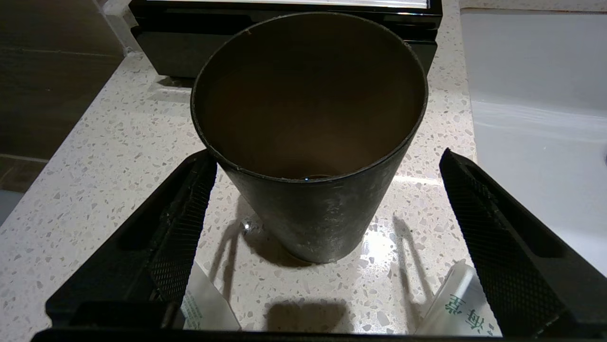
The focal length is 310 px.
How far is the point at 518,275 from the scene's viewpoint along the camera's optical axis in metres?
0.074

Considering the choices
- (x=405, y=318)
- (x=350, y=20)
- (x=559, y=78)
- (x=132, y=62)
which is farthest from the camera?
(x=559, y=78)

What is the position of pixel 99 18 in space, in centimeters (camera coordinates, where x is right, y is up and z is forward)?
(-17.8, 13.6, 26.7)

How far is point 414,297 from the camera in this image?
0.165 metres

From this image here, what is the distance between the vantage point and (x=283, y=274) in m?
0.177

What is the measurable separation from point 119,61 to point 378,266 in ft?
1.018

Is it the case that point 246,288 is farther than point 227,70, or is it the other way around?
point 246,288

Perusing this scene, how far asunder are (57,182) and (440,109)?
0.288 metres

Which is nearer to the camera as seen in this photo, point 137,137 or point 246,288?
point 246,288

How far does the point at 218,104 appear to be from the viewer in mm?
115

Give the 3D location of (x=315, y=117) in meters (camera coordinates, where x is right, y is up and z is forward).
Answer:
(0.005, 0.029, 0.154)

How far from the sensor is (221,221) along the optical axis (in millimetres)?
197

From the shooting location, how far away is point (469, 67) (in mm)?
370

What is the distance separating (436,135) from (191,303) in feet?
0.619

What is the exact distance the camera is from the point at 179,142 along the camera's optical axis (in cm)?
23.4

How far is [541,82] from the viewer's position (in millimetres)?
365

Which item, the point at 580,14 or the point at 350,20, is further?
the point at 580,14

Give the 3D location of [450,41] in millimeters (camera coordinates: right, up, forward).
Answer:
(128, 118, 270)

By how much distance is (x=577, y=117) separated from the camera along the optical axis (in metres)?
0.379

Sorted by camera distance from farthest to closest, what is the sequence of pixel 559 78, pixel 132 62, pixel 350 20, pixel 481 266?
pixel 559 78, pixel 132 62, pixel 350 20, pixel 481 266

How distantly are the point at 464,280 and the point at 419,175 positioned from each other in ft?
0.232

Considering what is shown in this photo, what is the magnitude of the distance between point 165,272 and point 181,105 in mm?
207

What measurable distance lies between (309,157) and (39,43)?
0.325 meters
